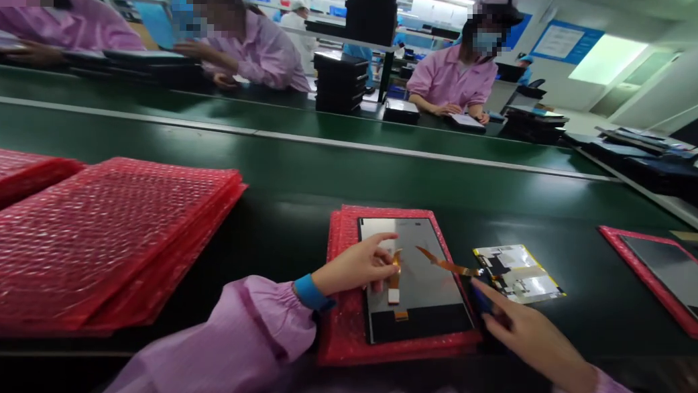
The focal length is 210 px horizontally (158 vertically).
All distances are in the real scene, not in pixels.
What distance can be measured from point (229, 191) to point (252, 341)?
0.942 ft

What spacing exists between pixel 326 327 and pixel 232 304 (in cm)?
11.4

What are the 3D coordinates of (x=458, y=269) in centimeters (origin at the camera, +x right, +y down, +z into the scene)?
(15.9, 14.1, 28.6)

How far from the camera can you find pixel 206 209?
0.372 m

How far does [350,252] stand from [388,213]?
176 millimetres

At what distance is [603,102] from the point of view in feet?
15.273

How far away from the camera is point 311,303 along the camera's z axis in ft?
0.847

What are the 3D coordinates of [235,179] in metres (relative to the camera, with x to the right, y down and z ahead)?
(-0.193, -0.039, 0.419)

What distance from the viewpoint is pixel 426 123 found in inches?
47.64

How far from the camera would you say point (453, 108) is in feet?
3.236

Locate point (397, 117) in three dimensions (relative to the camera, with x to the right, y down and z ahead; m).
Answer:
(0.230, -0.486, 0.971)

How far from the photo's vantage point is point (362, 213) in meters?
0.425

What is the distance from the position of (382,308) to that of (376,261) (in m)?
0.079

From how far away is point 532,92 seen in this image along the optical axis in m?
3.003

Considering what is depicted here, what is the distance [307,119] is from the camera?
52.27 inches

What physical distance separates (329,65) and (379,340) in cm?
104.0

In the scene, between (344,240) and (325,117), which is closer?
(344,240)

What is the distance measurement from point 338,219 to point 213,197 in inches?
7.98

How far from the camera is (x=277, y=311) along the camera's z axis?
0.239 meters
